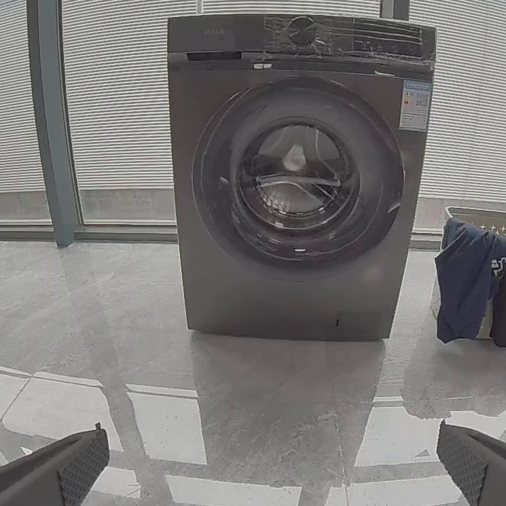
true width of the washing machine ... 0.58 m.
